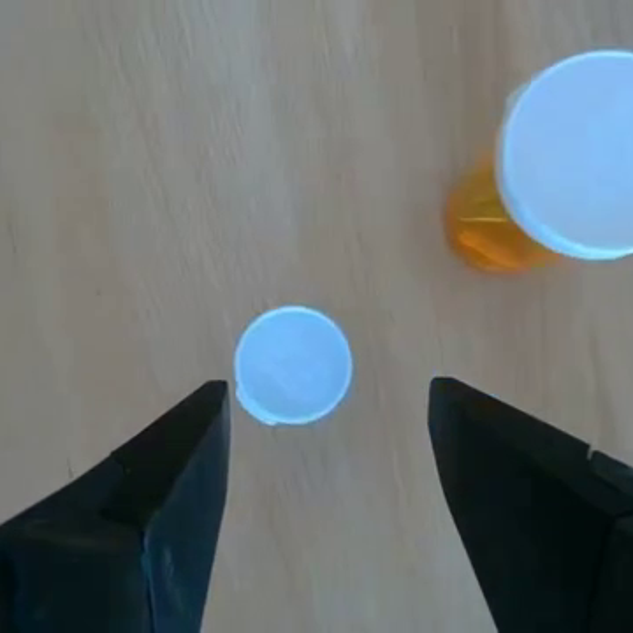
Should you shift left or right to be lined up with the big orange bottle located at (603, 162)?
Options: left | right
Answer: right
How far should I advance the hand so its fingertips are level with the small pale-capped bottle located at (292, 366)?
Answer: 1.4 cm
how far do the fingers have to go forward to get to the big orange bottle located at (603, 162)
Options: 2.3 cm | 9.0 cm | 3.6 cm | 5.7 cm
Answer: 2.3 cm
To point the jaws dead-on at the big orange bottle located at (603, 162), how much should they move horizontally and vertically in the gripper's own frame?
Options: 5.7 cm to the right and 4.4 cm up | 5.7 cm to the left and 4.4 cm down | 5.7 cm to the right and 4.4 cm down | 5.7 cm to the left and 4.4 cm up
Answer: 5.7 cm to the right and 4.4 cm up
